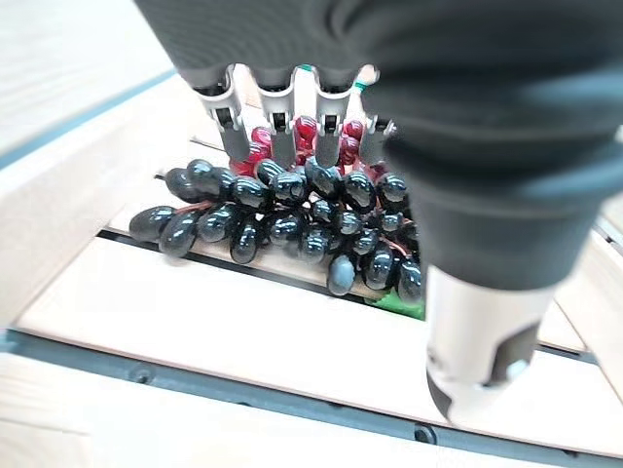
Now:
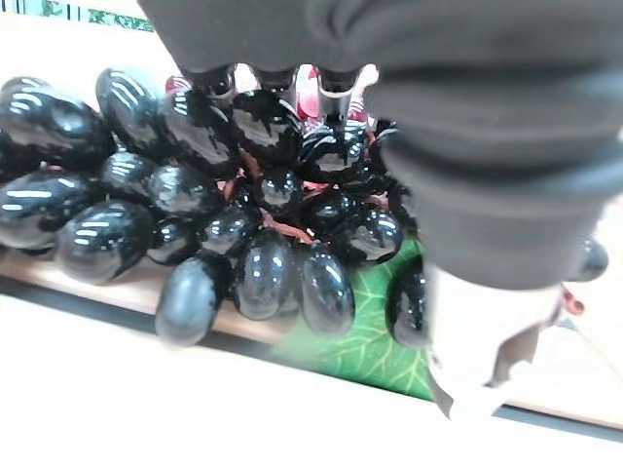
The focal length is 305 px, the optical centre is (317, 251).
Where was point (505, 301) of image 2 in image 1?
on the gripper
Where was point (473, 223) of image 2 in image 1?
on the gripper
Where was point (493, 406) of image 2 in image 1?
on the gripper
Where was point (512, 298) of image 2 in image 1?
on the gripper
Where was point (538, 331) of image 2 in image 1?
on the gripper
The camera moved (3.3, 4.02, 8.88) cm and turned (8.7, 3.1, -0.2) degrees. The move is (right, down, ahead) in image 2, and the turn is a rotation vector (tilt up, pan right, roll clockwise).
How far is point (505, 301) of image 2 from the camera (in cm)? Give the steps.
In image 1: it moves with the camera, so can't triangulate
Estimated depth ≈ 6.3 cm
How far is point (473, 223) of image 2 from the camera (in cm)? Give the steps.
In image 1: it moves with the camera, so can't triangulate
Estimated depth ≈ 5.5 cm
